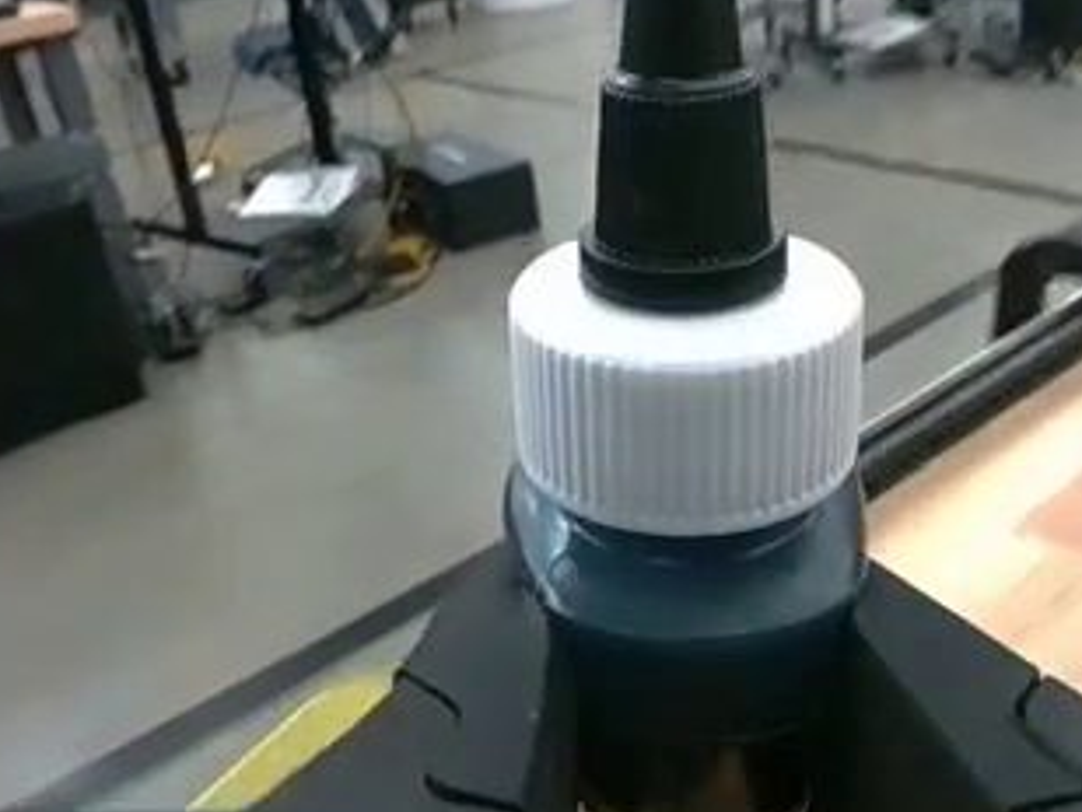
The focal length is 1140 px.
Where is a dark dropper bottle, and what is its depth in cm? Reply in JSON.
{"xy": [691, 316], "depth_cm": 8.2}
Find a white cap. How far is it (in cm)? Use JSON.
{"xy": [691, 414], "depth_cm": 7.9}
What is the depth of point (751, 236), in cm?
8.2
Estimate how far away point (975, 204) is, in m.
3.137
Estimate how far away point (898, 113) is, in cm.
398.8
